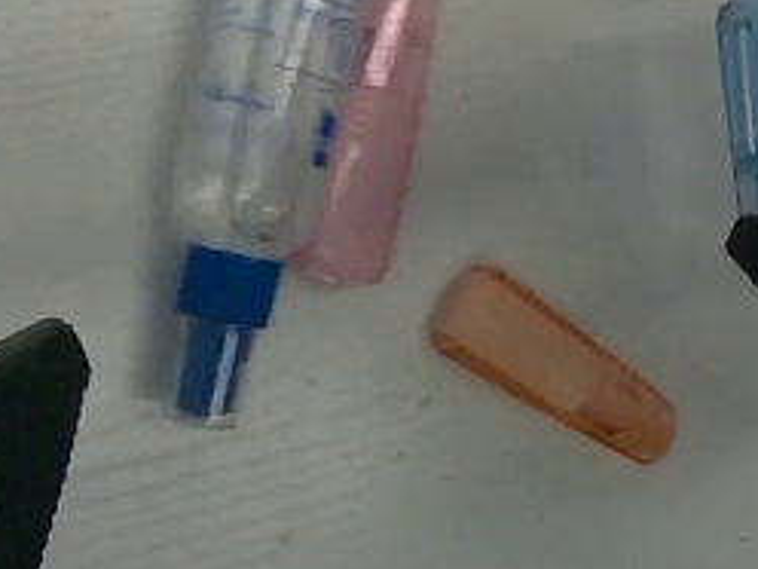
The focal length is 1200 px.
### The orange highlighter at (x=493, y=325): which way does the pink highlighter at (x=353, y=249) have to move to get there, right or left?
right

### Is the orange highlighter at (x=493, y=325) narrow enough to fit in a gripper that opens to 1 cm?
no

